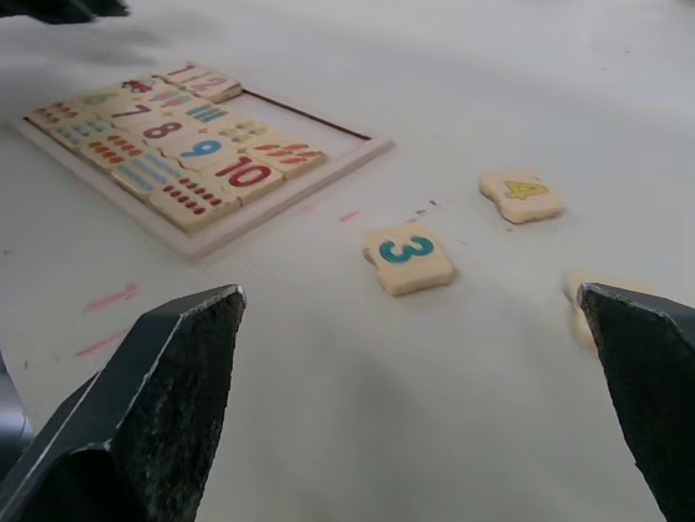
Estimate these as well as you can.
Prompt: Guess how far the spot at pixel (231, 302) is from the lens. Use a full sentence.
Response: The distance between the lens and the spot at pixel (231, 302) is 96mm.

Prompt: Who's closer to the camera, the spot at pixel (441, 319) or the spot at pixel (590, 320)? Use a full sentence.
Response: Between the spot at pixel (590, 320) and the spot at pixel (441, 319), the nearer to the camera turns out to be the spot at pixel (590, 320).

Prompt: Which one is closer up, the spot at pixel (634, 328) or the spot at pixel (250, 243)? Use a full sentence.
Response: Checking the spot at pixel (634, 328) against the spot at pixel (250, 243), the one with less depth is the spot at pixel (634, 328).

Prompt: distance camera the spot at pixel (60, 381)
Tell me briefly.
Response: The spot at pixel (60, 381) is at a depth of 155mm.

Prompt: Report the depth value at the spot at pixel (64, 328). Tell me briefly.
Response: The scene depth at the spot at pixel (64, 328) is 173mm.

